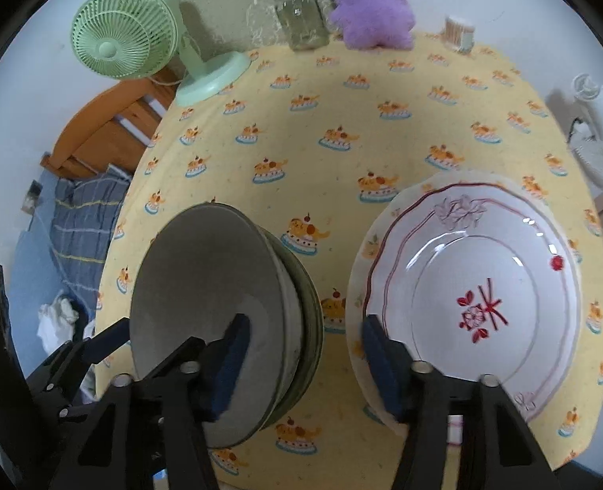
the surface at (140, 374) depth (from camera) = 116 mm.
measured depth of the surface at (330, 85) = 284 mm.
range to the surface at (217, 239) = 134 mm.
